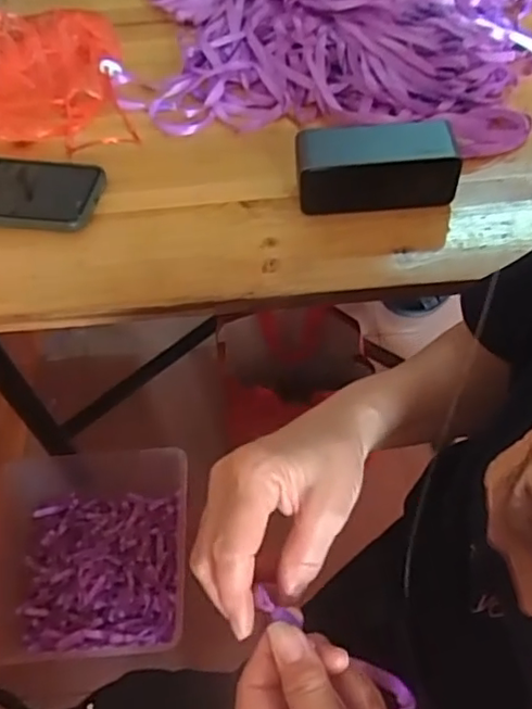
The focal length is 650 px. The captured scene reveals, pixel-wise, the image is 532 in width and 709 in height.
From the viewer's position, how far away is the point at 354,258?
0.512 meters

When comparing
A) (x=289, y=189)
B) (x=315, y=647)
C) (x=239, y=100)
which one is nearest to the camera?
(x=315, y=647)

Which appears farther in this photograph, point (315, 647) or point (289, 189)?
point (289, 189)

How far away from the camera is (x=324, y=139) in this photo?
51.9 cm

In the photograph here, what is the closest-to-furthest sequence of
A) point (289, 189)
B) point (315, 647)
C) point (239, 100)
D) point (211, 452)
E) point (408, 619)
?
point (315, 647) → point (408, 619) → point (289, 189) → point (239, 100) → point (211, 452)

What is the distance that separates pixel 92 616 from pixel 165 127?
2.569 ft

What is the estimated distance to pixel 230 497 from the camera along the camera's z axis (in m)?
0.338

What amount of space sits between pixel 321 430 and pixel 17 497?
940 millimetres

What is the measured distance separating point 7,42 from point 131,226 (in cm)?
27.1

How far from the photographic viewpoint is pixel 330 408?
15.49 inches

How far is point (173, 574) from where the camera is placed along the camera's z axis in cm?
108.5

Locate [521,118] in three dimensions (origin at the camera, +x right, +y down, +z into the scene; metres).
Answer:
(0.237, -0.218, 0.584)

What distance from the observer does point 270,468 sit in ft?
1.111

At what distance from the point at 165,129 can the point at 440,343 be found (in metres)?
0.334

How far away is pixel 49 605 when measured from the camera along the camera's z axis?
1.083m

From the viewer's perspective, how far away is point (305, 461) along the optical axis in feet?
1.147

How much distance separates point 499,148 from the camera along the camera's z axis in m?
0.572

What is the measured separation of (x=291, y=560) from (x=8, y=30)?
60.6cm

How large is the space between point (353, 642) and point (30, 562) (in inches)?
30.93

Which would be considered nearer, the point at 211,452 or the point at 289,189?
the point at 289,189

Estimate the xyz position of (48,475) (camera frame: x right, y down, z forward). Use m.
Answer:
(-0.369, 0.203, 1.149)

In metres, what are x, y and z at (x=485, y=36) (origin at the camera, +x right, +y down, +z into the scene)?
(0.220, -0.318, 0.628)

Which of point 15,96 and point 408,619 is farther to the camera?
point 15,96
